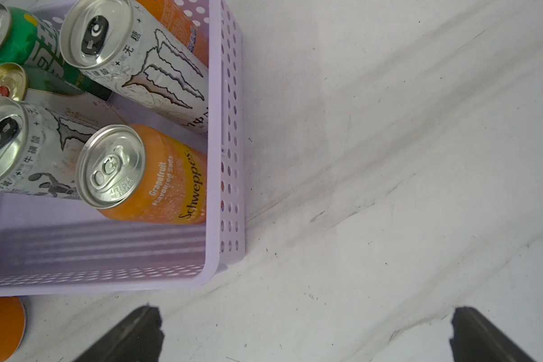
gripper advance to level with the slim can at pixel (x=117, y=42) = 13.0 centimetres.
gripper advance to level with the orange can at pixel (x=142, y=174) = 10.6 centimetres.
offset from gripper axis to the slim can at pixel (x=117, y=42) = Left by 11.7 centimetres, up by 6.0 centimetres.
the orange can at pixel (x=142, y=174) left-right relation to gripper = Left.
